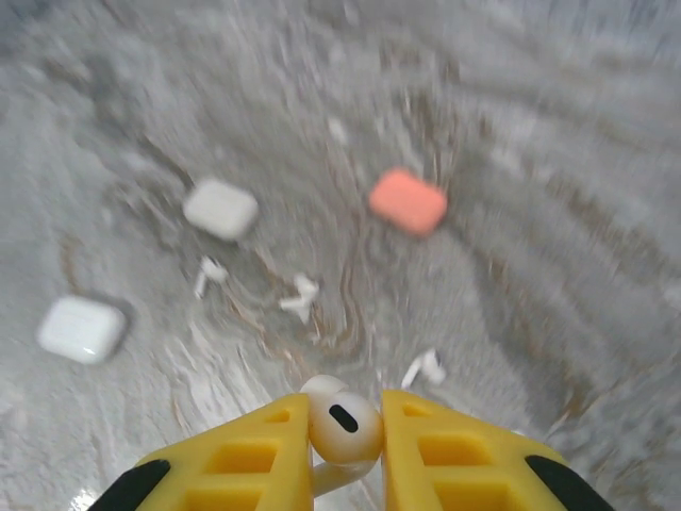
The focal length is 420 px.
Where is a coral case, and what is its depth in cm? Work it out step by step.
Position in the image: (407, 201)
Endpoints: (375, 184), (442, 219)
Apparent span = √((442 − 375)² + (219 − 184)²) = 76 px
Physical span ≈ 6.1 cm
Distance = focal length × physical span / apparent span = 420 × 6.1 / 76 = 33.7 cm
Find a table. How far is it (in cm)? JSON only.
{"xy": [575, 320], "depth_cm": 29.4}
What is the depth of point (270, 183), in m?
0.37
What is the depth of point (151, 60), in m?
0.47
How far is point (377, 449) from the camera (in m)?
0.08
